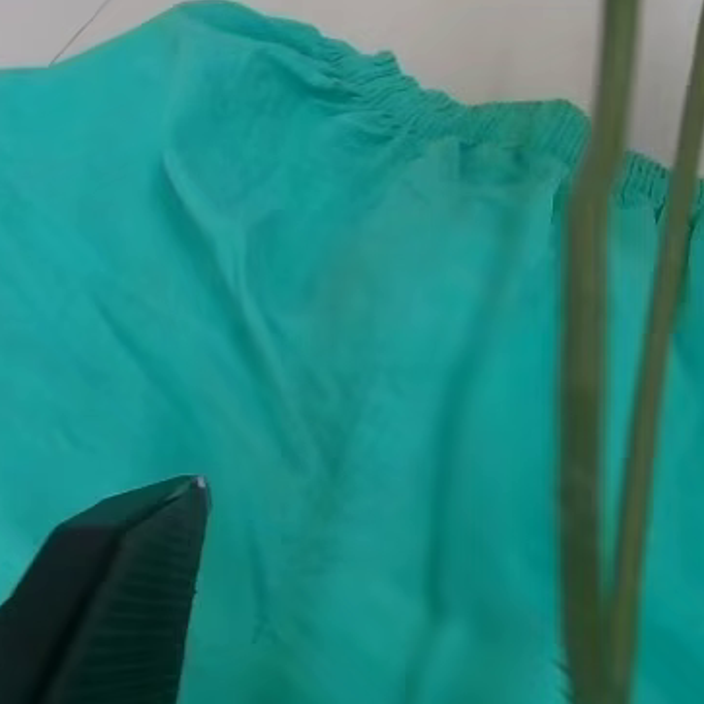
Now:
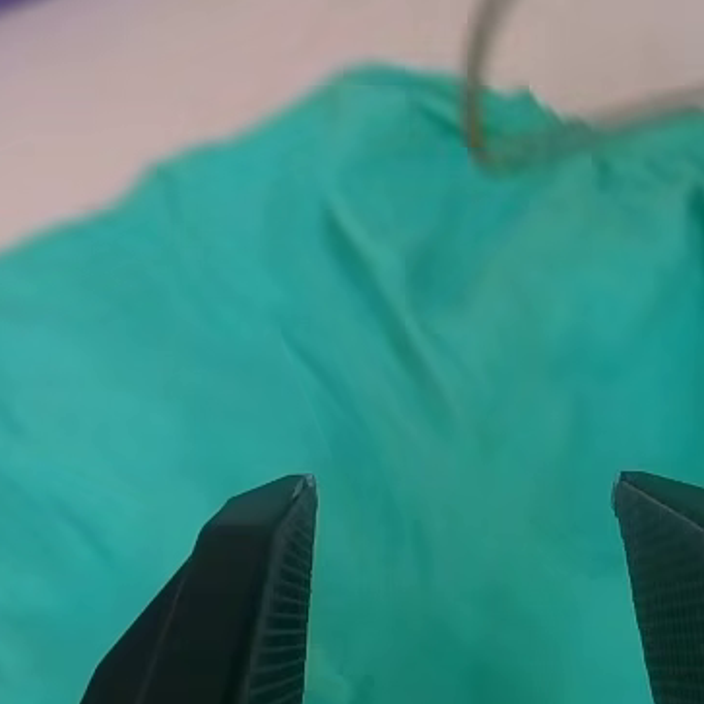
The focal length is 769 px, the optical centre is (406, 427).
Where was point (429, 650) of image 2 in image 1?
[267, 699]
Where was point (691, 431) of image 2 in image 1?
[549, 449]
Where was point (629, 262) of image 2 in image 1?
[491, 259]
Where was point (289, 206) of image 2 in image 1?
[116, 159]
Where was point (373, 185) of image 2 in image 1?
[215, 144]
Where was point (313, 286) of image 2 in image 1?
[141, 258]
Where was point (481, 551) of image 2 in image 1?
[327, 581]
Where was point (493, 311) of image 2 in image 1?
[346, 303]
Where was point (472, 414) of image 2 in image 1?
[320, 420]
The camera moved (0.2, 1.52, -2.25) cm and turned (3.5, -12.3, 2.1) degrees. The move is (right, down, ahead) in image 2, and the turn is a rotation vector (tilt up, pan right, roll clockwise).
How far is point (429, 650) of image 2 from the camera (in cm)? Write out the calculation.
In image 1: (267, 699)
Lens distortion: small
Corrected for the turn = (267, 699) rotated by (-3.5, 12.3, -2.1) degrees = (443, 751)
Parallax in y = 751 - 650 = 101 px
Pixels from centre = 751 - 427 = 324 px
Depth = (focal length · move down - pixels from centre · move ahead) / parallax = (769 · 1.52 - 324 · (-2.25)) / 101 = (1168.88 - (-729)) / 101 = 1897.88 / 101 = 18.8 cm
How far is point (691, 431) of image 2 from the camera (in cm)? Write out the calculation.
In image 1: (549, 449)
Lens distortion: small
Corrected for the turn = (549, 449) rotated by (-3.5, 12.3, -2.1) degrees = (732, 491)
Parallax in y = 491 - 431 = 60 px
Pixels from centre = 491 - 427 = 64 px
Depth = (focal length · move down - pixels from centre · move ahead) / parallax = (769 · 1.52 - 64 · (-2.25)) / 60 = (1168.88 - (-144)) / 60 = 1312.88 / 60 = 21.9 cm
